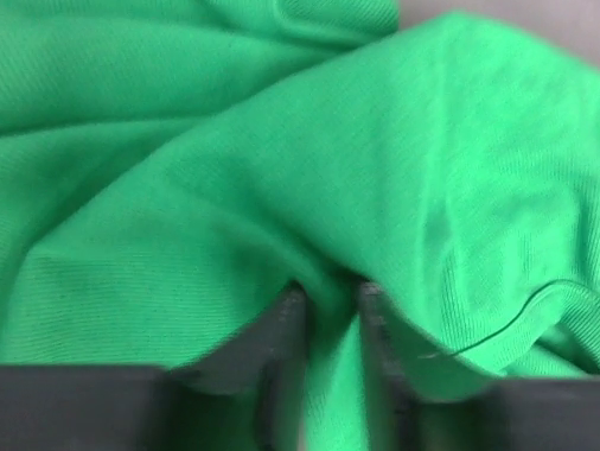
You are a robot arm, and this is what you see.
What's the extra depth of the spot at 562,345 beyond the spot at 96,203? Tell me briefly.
8.1 cm farther.

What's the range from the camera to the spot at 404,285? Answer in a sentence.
It's 14.0 cm away.

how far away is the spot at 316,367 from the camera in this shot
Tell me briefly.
Approximately 14.3 cm.

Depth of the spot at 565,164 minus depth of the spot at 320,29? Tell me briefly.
3.1 cm behind.

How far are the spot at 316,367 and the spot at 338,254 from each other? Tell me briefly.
3.6 cm or so.

